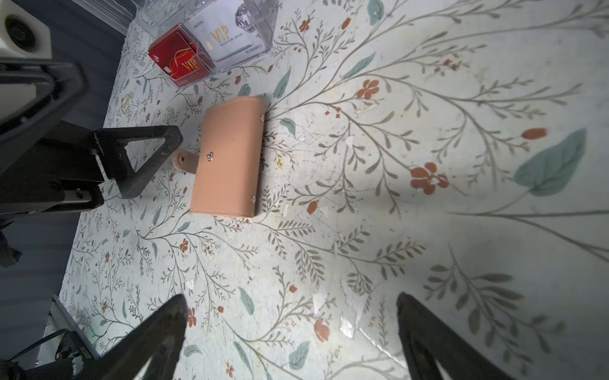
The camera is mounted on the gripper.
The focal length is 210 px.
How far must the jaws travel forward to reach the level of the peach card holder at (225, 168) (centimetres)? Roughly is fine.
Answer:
~12 centimetres.
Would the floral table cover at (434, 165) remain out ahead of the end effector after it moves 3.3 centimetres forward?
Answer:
Yes.
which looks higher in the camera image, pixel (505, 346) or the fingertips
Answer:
The fingertips.
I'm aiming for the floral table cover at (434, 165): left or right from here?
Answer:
Right.
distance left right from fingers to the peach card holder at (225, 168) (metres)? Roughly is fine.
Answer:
Left 0.06 metres.
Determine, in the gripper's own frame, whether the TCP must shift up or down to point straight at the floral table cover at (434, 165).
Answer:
Up.
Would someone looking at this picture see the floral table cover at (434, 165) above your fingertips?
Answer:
Yes.
